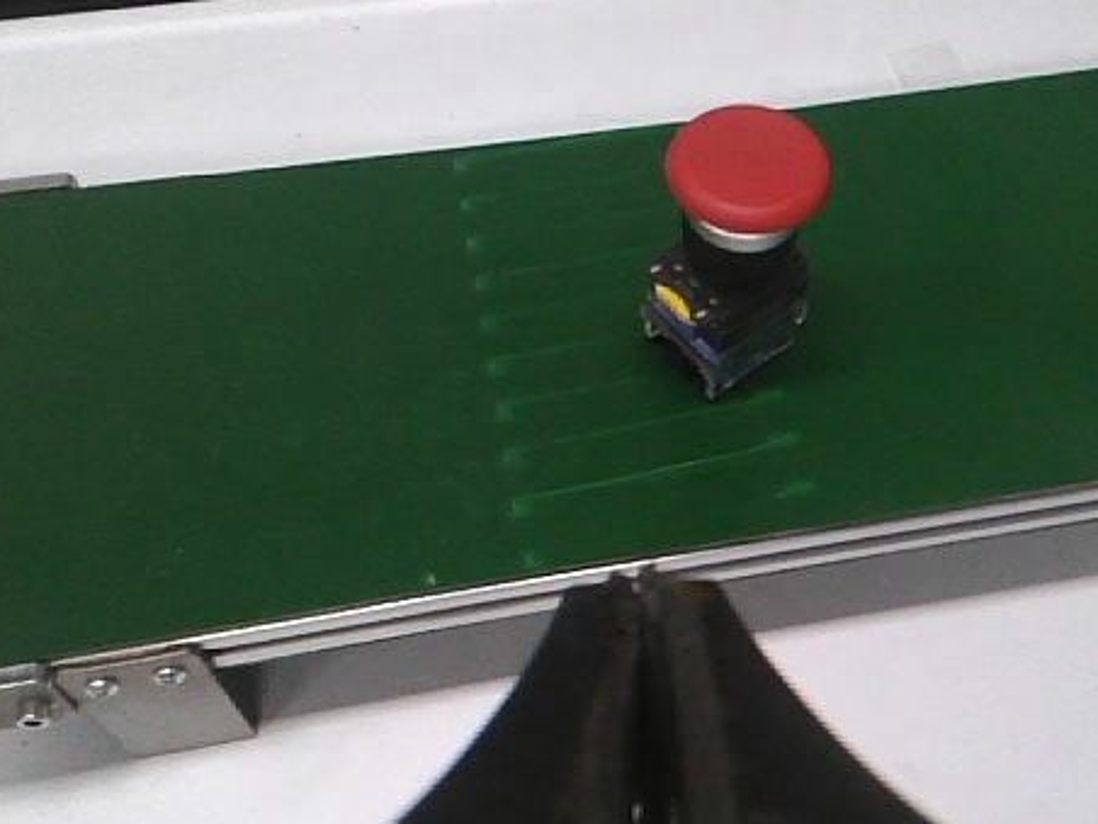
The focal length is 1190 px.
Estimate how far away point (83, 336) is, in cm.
33.1
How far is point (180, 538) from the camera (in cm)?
30.0
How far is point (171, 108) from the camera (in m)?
0.469
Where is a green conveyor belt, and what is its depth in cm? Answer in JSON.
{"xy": [171, 407], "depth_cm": 32.0}
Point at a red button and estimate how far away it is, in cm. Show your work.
Pixel: (746, 168)
Endpoints: (666, 168), (829, 168)
Size in pixels = 829 - 666 = 163 px
Real size ~ 3.8 cm
Distance from the camera = focal length * real size / size in pixels = 1190 * 3.8 / 163 = 27.7 cm
